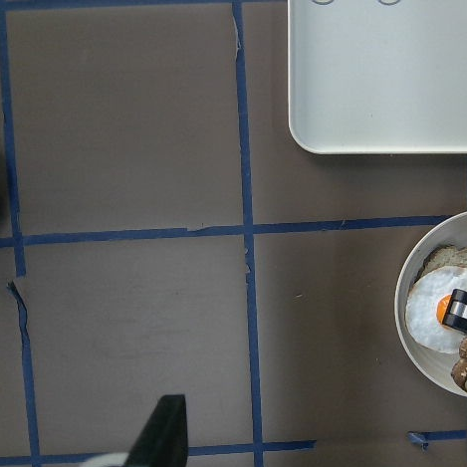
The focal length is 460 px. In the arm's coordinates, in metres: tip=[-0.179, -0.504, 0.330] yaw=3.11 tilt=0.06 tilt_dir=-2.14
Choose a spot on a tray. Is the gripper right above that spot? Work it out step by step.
Tray: at (414, 80)
Where the gripper would land: (290, 275)
Error right in the picture ≈ 0.133 m
Error up in the picture ≈ 0.206 m
Picture right, in the arm's axes = (cos(yaw), sin(yaw)) = (cos(3.11), sin(3.11)) = (-1.000, 0.032)
Picture up, in the arm's axes = (-sin(yaw), cos(yaw)) = (-0.032, -1.000)
Move = error right * picture right + error up * picture up = 0.133 * (-1.000, 0.032) + 0.206 * (-0.032, -1.000) = (-0.140, -0.202) m
Goal = tip + move = (-0.179, -0.504) + (-0.140, -0.202) = (-0.319, -0.706) m
Length of the move = sqrt((-0.140)^2 + (-0.202)^2) = 0.246 m
Lined up (within 0.02 m)? 0.246 >= 0.02, so no
